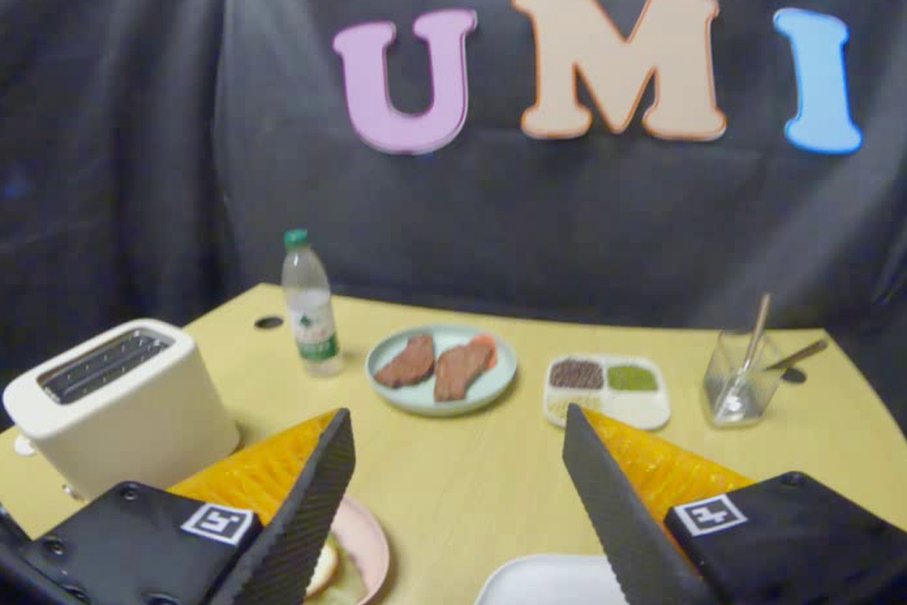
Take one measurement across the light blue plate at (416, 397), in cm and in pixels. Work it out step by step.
Physical size ≈ 21.0 cm
Edge pixels: (366, 370), (515, 370)
Size in the image = 515 − 366 = 149 px
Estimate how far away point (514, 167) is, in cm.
74.1
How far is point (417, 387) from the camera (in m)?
0.550
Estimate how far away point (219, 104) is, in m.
0.891
